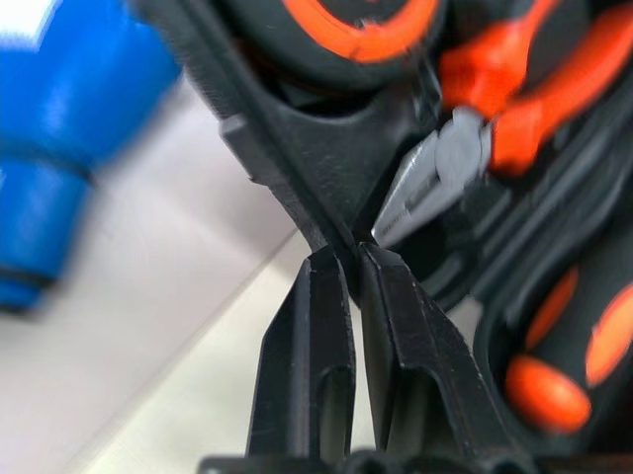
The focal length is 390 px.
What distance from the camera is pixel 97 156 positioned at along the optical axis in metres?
0.18

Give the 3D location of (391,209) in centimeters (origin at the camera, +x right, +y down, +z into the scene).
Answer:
(2.1, -0.8, 10.9)

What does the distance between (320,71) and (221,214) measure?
0.10 meters

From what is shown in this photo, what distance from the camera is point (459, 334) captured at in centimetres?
6.7

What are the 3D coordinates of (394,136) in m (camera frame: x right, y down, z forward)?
(0.021, -0.028, 0.105)

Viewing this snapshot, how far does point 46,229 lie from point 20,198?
16mm

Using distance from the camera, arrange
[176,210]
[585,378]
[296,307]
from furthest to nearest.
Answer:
[176,210], [585,378], [296,307]

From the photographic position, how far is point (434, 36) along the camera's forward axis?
0.10 metres

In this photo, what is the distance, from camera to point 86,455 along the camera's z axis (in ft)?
0.42

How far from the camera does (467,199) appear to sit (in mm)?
113

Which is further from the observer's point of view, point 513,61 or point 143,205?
point 143,205

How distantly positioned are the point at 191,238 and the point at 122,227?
0.136ft

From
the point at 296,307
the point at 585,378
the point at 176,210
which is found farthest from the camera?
the point at 176,210

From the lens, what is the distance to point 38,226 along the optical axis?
157 mm

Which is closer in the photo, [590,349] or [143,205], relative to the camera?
[590,349]

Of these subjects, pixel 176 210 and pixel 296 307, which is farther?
pixel 176 210

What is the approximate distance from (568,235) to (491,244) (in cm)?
2.5

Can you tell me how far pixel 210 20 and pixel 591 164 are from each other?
0.406 ft

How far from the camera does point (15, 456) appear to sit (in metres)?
0.13

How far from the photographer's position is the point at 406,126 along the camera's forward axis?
0.11 m

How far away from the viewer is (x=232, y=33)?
72 millimetres

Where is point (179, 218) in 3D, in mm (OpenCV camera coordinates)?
(-63, -9, 178)

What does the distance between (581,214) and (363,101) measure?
0.267 ft
